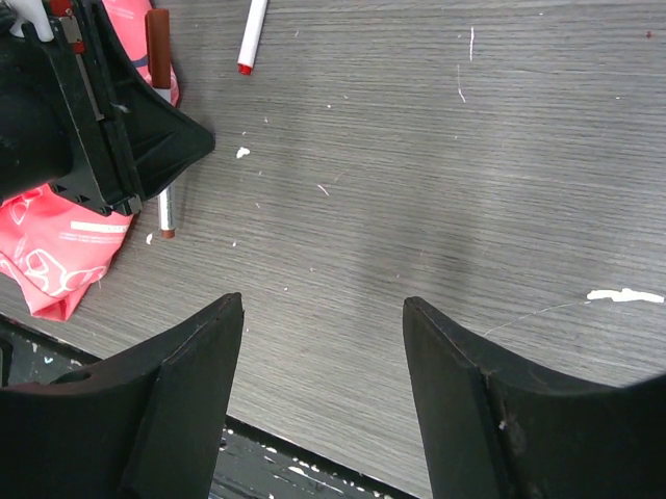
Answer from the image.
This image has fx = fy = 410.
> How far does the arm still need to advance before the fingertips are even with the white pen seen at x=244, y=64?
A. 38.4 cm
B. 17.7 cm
B
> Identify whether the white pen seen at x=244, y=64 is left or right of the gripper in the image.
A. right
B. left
B
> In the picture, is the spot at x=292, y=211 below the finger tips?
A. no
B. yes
A
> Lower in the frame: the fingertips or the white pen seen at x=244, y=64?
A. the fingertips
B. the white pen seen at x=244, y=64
A
